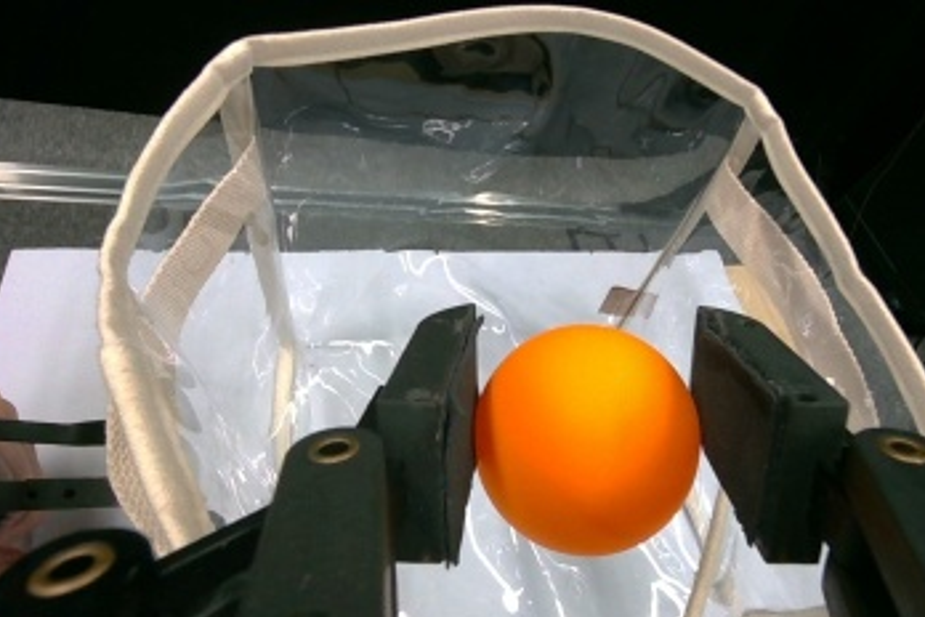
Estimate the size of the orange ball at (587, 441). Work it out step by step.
Actual size ≈ 3.6 cm
Opposite edges: (587, 325), (587, 554)
Apparent size = 554 − 325 = 229 px
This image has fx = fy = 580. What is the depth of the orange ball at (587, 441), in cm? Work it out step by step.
Distance from the camera = focal length × actual size / apparent size = 580 × 3.6 / 229 = 9.1 cm
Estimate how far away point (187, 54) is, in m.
1.116
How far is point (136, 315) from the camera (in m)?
0.139
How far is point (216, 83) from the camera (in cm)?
17.4
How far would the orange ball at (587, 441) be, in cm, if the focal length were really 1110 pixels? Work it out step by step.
Distance from the camera = focal length × actual size / apparent size = 1110 × 3.6 / 229 = 17.4 cm
